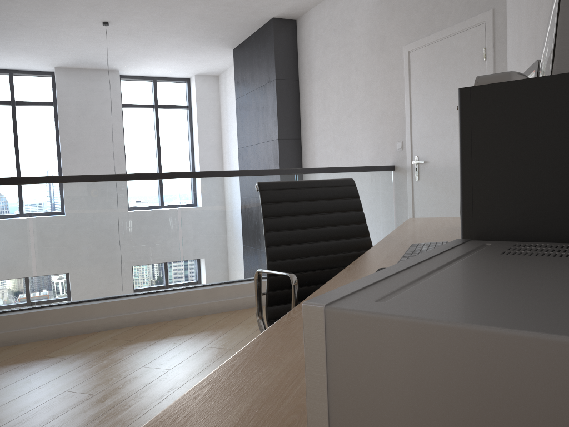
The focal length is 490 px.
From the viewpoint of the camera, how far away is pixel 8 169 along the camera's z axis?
8138 mm

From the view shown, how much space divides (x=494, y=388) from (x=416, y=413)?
0.04 meters

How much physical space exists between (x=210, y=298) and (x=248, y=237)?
1.88ft

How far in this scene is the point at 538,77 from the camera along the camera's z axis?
462 millimetres

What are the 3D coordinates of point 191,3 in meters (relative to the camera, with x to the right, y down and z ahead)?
(-1.02, -2.32, 5.43)

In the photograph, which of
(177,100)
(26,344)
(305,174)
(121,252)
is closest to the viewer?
(26,344)

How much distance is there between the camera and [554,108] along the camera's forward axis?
46cm

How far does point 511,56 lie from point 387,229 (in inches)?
76.2

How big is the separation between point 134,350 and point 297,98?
4058 mm

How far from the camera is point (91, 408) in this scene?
2243 mm

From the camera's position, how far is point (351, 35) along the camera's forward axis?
5071mm

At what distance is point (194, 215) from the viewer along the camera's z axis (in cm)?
381

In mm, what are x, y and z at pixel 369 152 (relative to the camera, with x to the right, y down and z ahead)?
(850, -612, 4913)

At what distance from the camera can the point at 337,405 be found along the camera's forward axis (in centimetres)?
25

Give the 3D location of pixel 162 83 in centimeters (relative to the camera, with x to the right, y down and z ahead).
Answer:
(-226, -240, 913)

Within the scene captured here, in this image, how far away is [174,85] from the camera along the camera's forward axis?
9.23 metres

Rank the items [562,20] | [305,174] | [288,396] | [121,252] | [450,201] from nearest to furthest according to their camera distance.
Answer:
[288,396], [562,20], [121,252], [450,201], [305,174]

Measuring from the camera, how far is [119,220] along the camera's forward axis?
3581mm

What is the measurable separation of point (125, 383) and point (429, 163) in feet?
9.51

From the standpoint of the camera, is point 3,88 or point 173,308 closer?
point 173,308

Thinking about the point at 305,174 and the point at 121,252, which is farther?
the point at 305,174

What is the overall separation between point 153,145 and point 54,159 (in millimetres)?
1690

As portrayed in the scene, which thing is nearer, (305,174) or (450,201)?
(450,201)
